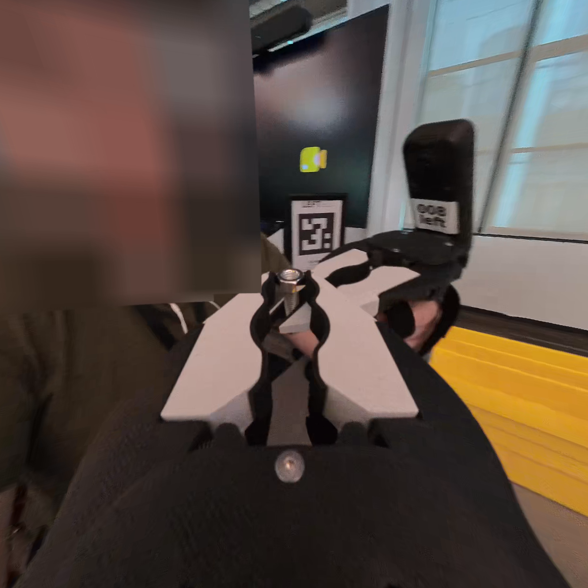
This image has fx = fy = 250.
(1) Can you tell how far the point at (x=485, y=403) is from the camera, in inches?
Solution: Roughly 16.9 in from the viewpoint.
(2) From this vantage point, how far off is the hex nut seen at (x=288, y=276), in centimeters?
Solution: The hex nut seen at (x=288, y=276) sits about 14.6 cm away.
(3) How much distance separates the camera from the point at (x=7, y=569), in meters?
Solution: I'd say 0.193 m.
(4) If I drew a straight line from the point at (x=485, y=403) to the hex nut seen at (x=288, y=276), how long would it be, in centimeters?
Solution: About 48.2 cm apart.
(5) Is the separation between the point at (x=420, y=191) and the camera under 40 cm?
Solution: Yes
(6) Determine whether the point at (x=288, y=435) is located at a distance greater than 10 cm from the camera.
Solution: Yes
